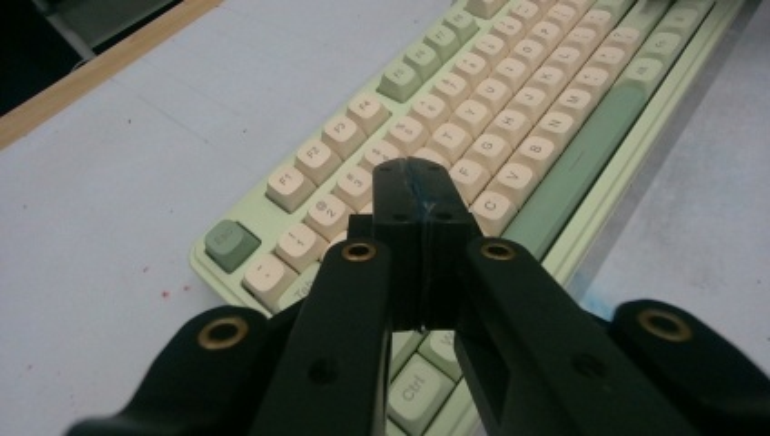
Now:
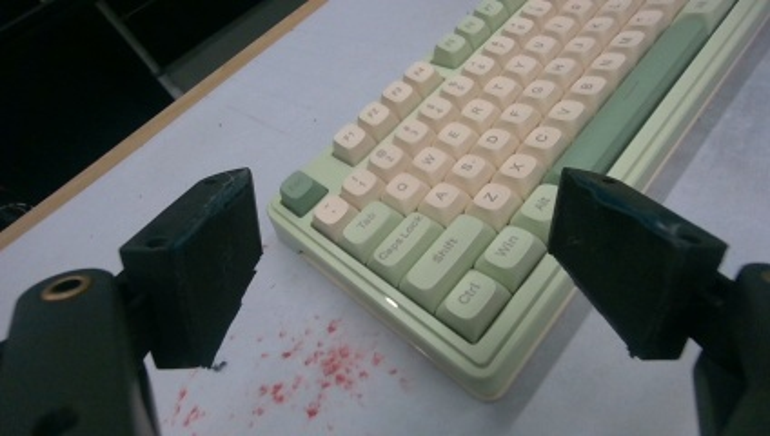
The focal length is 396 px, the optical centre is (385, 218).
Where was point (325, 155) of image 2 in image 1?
[258, 194]
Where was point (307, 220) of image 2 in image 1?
[237, 279]
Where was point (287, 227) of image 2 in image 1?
[214, 285]
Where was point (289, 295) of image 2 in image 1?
hidden
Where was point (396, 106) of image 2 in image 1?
[339, 146]
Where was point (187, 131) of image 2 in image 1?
[88, 124]
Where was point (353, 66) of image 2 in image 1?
[289, 67]
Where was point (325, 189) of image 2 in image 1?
[258, 240]
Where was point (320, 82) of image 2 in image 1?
[251, 82]
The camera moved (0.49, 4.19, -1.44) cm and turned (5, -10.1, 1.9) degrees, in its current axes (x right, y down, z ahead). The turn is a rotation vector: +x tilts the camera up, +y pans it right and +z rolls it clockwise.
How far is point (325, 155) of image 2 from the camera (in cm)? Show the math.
Match in image 1: (258, 194)
Lens distortion: small
With the camera's turn undone = (258, 194) rotated by (-5, 10.1, -1.9) degrees = (332, 232)
Shift in y = 232 − 155 = 77 px
Pixels from centre = 232 − 218 = 14 px
Depth = (focal length × move down − pixels from centre × move ahead) ÷ shift = (396 × 4.19 − 14 × (-1.44)) ÷ 77 = (1659.24 − (-20.16)) ÷ 77 = 1679.4 ÷ 77 = 21.8 cm
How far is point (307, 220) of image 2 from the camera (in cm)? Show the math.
Match in image 1: (237, 279)
Lens distortion: small
With the camera's turn undone = (237, 279) rotated by (-5, 10.1, -1.9) degrees = (313, 315)
Shift in y = 315 − 220 = 95 px
Pixels from centre = 315 − 218 = 97 px
Depth = (focal length × move down − pixels from centre × move ahead) ÷ shift = (396 × 4.19 − 97 × (-1.44)) ÷ 95 = (1659.24 − (-139.68)) ÷ 95 = 1798.92 ÷ 95 = 18.9 cm
